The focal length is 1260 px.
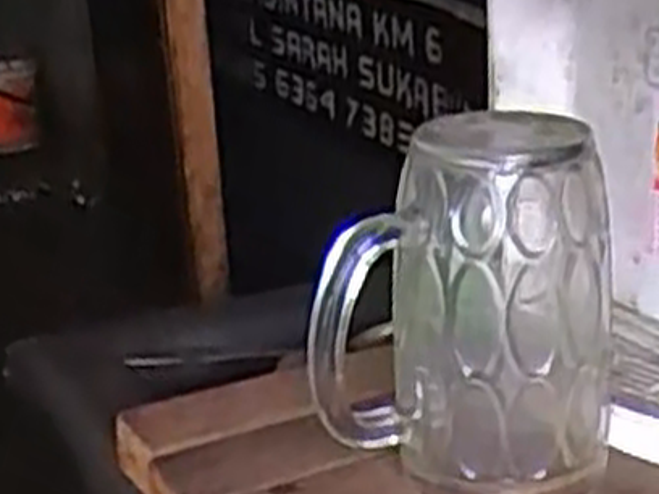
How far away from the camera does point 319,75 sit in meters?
1.350

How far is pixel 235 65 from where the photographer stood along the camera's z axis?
5.142 feet

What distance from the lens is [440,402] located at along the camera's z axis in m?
0.430

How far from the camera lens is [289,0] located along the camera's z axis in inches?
55.14

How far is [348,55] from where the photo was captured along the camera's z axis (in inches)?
50.02

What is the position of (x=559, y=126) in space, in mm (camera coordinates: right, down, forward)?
(77, -40, 415)

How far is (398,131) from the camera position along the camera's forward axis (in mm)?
1232

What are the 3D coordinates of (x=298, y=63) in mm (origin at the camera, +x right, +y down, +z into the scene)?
(-31, -198, 1392)

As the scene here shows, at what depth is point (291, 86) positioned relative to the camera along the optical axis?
4.670 ft

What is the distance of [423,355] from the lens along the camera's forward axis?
42.2cm

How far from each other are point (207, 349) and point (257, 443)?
6.48 inches

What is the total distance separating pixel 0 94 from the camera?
2553mm

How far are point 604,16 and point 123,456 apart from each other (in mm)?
262

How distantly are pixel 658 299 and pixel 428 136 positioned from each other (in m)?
0.161

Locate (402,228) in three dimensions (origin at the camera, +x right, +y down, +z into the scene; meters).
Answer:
(0.024, -0.006, 0.406)
